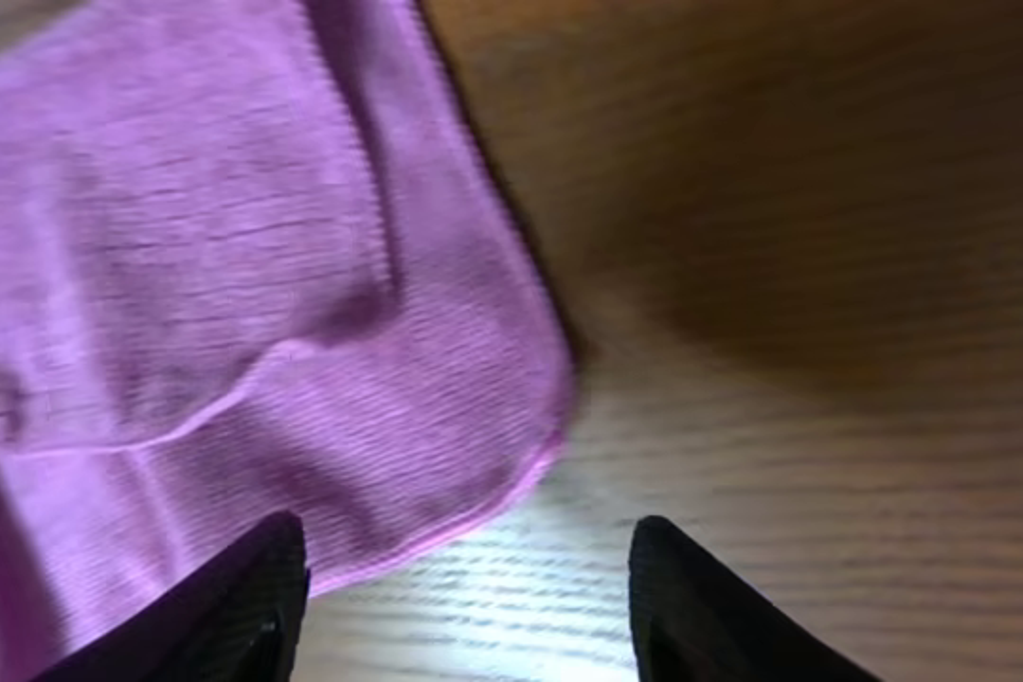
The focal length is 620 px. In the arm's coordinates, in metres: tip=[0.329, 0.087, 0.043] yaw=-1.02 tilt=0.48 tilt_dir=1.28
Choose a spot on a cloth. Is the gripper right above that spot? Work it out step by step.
Cloth: at (215, 330)
Where the gripper would land: (542, 465)
Offset right in the picture ≈ -0.092 m
Offset up in the picture ≈ 0.030 m
Picture right, in the arm's axes = (cos(yaw), sin(yaw)) = (cos(-1.02), sin(-1.02)) = (0.523, -0.852)
Picture up, in the arm's axes = (-sin(yaw), cos(yaw)) = (0.852, 0.523)
Move = offset right · picture right + offset up · picture up = -0.092 · (0.523, -0.852) + 0.030 · (0.852, 0.523) = (-0.023, 0.094) m
New position = tip + move = (0.329, 0.087) + (-0.023, 0.094) = (0.306, 0.181) m
Distance to move = √((-0.023)² + 0.094²) = 0.097 m
Lined up (within 0.02 m)? 0.097 ≥ 0.02, so no
